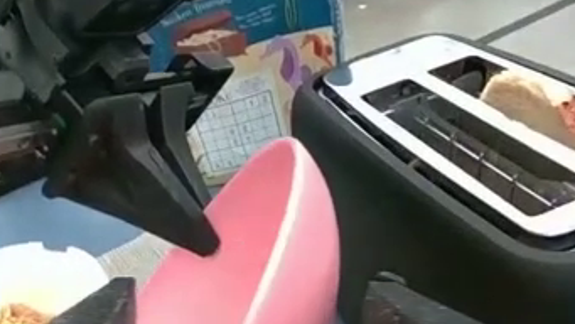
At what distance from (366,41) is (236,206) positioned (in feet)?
8.613

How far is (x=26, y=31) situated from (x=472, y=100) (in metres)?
0.229

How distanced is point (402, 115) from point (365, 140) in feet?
0.101

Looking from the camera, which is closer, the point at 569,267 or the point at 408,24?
the point at 569,267

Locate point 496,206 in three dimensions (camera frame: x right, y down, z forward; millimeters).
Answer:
(83, 19, 239)

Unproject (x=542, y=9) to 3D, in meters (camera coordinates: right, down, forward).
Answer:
(1.108, -0.672, 2.710)

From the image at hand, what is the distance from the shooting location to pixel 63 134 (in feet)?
0.713

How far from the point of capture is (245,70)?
1.704ft

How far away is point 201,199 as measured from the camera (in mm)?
241

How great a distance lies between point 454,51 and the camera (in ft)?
1.212

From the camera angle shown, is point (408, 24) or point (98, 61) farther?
point (408, 24)

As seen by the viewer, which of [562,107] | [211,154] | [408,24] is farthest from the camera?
[408,24]

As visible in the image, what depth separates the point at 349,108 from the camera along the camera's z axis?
339 millimetres

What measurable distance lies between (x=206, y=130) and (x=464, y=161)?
320 millimetres

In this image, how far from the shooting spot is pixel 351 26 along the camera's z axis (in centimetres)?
293.9

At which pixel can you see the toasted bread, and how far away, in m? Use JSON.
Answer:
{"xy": [528, 98], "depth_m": 0.294}

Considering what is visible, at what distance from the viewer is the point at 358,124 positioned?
1.070 ft

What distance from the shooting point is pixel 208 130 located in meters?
0.548
